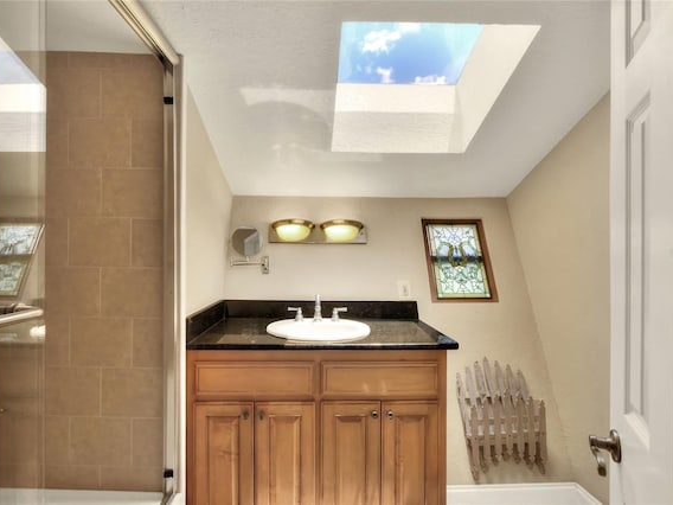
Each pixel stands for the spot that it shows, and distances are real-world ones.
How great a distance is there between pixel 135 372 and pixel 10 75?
49.7 inches

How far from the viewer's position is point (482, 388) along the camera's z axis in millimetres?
2267

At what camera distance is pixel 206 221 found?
76.9 inches

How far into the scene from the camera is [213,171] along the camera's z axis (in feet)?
6.76

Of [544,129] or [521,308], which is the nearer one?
[544,129]

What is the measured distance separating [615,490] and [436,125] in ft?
5.75

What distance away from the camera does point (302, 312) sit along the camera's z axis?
7.90 feet

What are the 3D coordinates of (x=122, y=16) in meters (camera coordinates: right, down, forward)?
(-0.73, -0.80, 1.27)

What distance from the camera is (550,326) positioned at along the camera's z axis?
224 centimetres

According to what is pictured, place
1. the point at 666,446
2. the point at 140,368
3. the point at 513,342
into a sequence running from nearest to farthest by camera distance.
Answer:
the point at 666,446 → the point at 140,368 → the point at 513,342

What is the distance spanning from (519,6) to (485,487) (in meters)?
2.38

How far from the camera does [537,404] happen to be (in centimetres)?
226

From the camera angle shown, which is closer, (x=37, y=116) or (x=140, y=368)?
(x=37, y=116)

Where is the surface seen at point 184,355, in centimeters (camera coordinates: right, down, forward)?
(-67, 45, 165)

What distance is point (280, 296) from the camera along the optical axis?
2.43 meters

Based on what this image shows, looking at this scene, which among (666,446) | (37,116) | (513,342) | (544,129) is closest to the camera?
(666,446)

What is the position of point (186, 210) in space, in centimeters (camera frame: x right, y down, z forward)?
(-66, -18, 164)

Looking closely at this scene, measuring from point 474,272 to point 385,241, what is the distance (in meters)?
0.63

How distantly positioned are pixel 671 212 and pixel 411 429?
1470 millimetres

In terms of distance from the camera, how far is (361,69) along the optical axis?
1841mm

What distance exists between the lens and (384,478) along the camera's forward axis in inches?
67.6

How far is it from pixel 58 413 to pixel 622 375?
6.39ft
